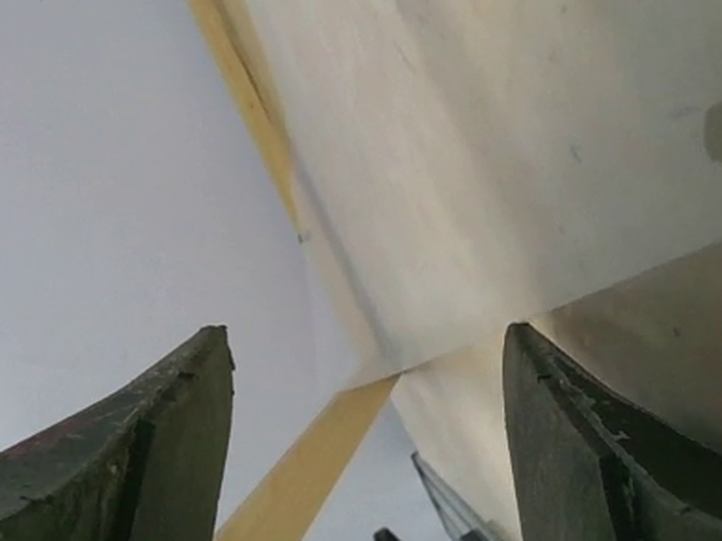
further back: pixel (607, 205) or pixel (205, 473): pixel (205, 473)
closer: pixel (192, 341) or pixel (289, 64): pixel (192, 341)
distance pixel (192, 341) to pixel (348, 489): 579 mm
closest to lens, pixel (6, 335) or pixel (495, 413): pixel (495, 413)
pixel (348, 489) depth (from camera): 689 mm
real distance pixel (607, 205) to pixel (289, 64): 238 mm
